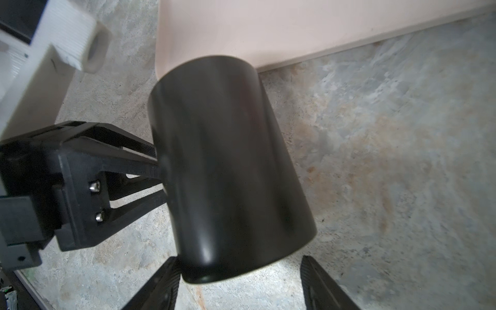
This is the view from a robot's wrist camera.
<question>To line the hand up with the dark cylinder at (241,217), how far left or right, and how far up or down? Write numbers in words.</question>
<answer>Right zero centimetres, up three centimetres</answer>
